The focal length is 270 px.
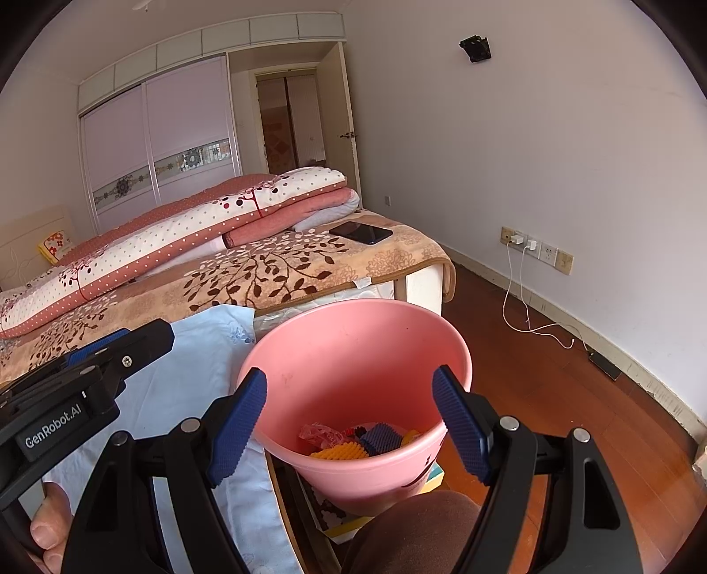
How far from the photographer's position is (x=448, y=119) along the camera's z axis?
1230 millimetres

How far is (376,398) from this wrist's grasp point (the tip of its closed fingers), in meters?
0.289

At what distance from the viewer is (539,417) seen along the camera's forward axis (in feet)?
2.048

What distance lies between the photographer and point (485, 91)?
0.905 metres

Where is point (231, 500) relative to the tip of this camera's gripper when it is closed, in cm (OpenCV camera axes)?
(-9.3, 11.7, 2.3)

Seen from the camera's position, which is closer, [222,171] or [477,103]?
[477,103]

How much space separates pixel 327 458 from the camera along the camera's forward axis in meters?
0.251

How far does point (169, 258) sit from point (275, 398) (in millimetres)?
540

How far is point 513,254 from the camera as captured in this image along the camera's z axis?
1.147 m

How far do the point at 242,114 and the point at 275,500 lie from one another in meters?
3.324

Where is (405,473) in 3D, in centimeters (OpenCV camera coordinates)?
(4.8, 15.3, 20.1)

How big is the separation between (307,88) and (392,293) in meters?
3.577

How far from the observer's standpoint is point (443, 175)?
1475 mm

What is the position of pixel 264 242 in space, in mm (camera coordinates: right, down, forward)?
(-226, -151, 672)

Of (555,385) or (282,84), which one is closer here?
(555,385)

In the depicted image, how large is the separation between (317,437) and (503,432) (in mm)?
298

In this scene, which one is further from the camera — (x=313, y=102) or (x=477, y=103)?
(x=313, y=102)

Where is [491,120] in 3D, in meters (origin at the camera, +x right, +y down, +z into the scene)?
(0.676, -0.864, 0.971)

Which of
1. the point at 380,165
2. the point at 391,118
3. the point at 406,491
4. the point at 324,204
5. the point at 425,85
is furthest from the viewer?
the point at 380,165

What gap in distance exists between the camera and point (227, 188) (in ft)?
4.492

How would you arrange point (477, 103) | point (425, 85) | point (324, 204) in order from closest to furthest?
point (324, 204), point (477, 103), point (425, 85)

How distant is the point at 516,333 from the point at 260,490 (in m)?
1.099

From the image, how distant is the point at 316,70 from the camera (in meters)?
2.468

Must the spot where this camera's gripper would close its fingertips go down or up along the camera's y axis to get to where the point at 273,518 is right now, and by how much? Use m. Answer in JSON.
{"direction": "down", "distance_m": 0.130}

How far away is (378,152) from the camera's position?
2087 millimetres

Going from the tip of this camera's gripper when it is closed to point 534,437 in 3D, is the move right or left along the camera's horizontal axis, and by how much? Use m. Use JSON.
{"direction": "right", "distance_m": 0.059}

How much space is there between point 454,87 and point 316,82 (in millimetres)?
2427
